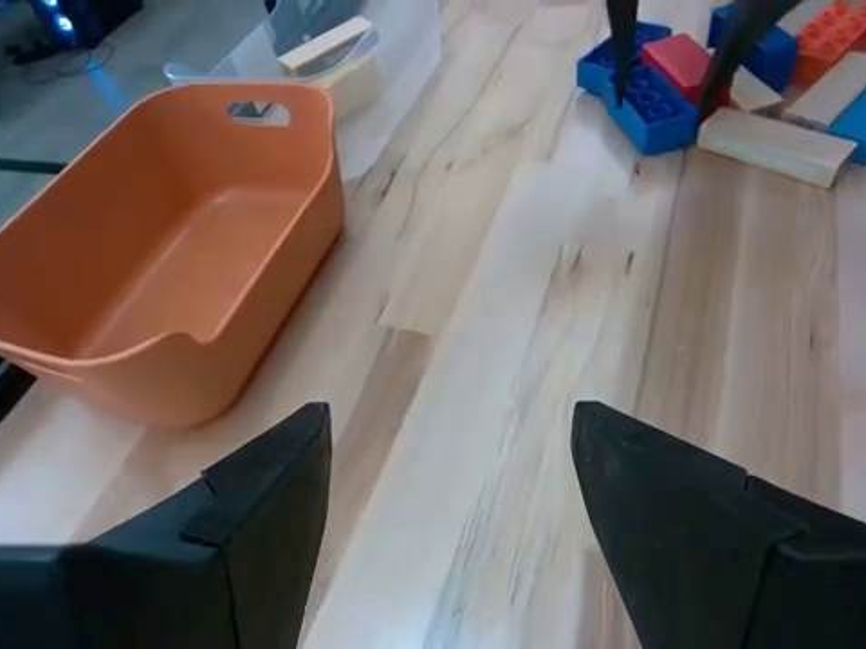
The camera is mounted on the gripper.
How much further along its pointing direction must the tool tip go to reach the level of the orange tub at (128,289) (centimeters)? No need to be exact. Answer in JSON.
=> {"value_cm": 26}
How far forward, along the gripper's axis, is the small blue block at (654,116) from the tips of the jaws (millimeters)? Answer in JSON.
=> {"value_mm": 275}
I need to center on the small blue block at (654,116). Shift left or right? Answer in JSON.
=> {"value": "right"}
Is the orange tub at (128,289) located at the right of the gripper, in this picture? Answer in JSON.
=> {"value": false}
